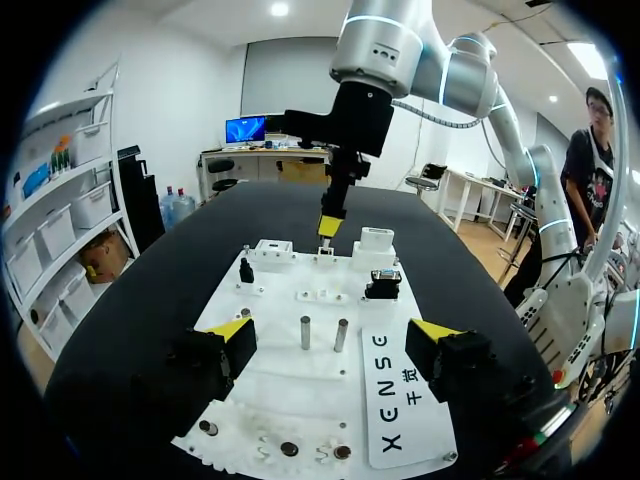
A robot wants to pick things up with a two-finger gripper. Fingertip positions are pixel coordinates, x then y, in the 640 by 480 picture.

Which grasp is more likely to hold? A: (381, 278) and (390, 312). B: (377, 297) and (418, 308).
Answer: A

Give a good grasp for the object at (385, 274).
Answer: [[361, 286], [401, 298]]

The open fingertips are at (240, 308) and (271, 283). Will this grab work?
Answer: No

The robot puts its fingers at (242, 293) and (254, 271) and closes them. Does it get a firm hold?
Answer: Yes

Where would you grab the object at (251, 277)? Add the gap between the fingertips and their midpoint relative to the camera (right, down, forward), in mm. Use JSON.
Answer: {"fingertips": [[232, 293], [261, 271]], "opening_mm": 52, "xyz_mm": [-99, 45, 239]}

